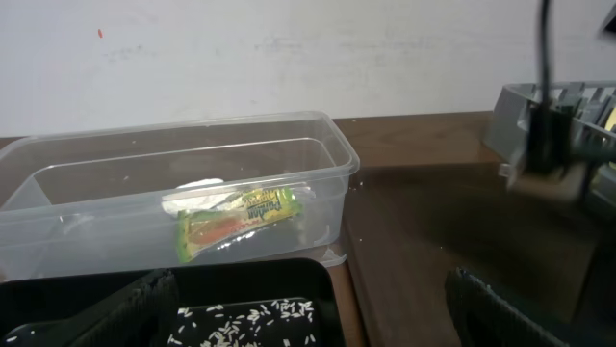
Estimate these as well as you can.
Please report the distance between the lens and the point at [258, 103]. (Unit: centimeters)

58.5 cm

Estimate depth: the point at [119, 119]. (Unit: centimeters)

55.3 cm

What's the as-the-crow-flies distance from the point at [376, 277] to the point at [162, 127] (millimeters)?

270 mm

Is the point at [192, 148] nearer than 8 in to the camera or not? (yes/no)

no

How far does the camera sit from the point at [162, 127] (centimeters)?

33.6 cm

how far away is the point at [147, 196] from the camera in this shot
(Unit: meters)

0.232 m

